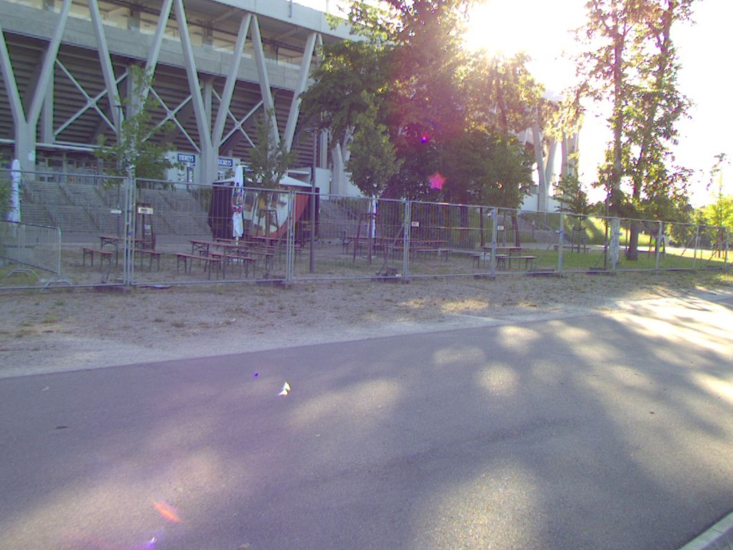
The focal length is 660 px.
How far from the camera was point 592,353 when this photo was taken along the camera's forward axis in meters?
7.99

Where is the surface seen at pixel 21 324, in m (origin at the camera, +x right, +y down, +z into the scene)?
(-4.08, 0.57, 7.68)

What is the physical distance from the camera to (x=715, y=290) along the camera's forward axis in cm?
1805

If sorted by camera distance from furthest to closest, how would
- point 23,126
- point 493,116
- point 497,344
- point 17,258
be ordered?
point 23,126
point 493,116
point 17,258
point 497,344

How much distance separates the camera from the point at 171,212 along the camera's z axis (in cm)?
4803

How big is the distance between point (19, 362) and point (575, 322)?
8.02m

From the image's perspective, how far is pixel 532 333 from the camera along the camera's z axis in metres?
9.25

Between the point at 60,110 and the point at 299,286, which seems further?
the point at 60,110

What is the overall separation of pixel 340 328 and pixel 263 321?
110 cm

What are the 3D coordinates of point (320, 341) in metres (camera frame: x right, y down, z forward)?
(-0.55, 0.76, 7.91)

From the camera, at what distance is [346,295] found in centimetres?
1261

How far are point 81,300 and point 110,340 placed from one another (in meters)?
3.29

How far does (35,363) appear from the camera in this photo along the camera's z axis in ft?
19.7

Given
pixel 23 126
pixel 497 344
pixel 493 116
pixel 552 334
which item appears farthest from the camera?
pixel 23 126

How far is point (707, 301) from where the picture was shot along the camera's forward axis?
50.0 feet

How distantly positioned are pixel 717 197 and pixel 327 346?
5324 centimetres

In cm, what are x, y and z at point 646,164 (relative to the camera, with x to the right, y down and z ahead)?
(1305, -497, 3150)

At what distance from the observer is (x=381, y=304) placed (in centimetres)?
1160

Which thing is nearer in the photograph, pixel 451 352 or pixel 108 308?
pixel 451 352

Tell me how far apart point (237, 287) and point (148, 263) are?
577cm

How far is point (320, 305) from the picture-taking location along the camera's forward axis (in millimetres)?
11105

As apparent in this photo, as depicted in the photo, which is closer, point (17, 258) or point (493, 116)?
point (17, 258)

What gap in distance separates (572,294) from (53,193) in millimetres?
41343
